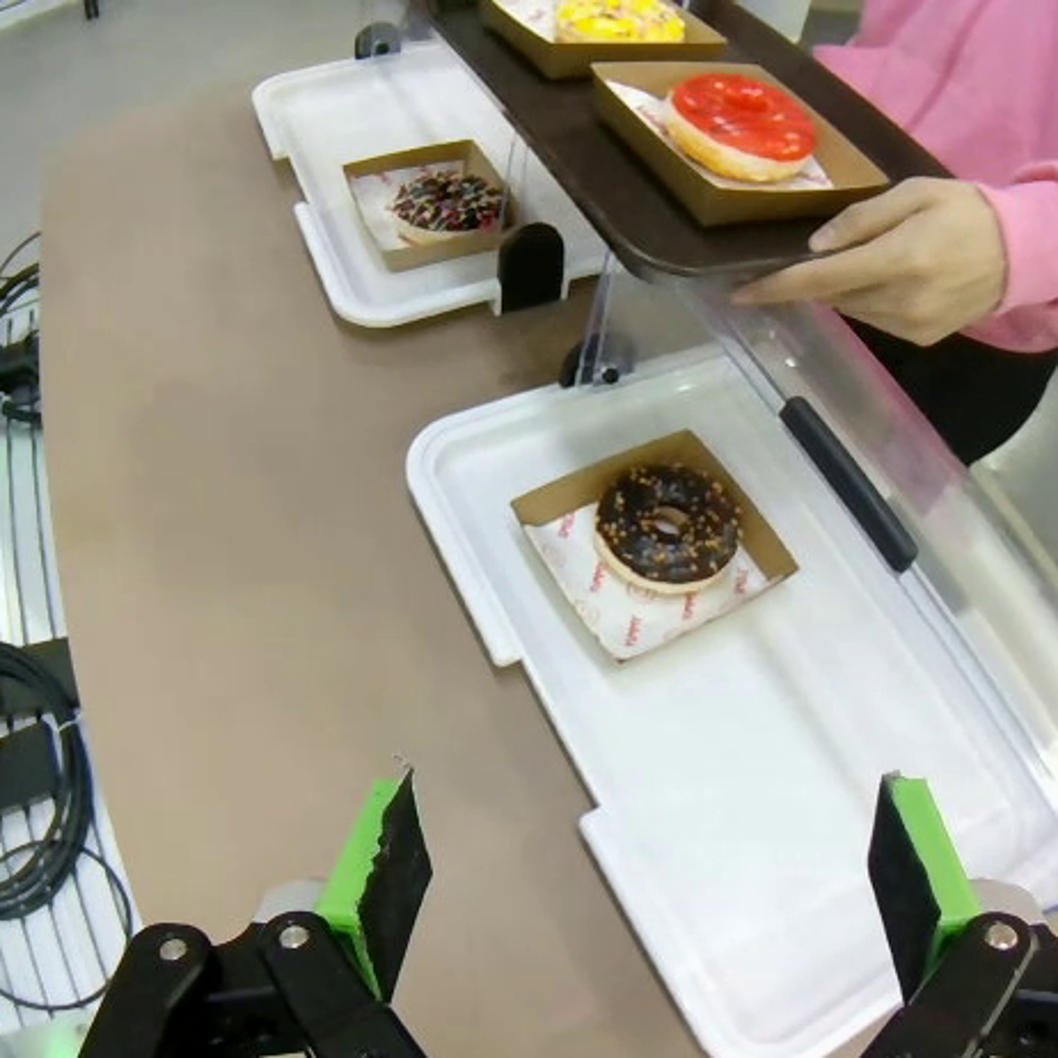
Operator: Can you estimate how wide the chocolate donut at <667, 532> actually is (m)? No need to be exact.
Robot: 0.09
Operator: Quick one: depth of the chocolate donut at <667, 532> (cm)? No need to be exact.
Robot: 52
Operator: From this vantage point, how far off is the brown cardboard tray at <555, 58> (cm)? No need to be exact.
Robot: 44
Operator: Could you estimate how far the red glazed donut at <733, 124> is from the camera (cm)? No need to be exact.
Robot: 38
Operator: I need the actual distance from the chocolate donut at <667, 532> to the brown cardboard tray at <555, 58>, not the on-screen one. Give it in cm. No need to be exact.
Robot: 31
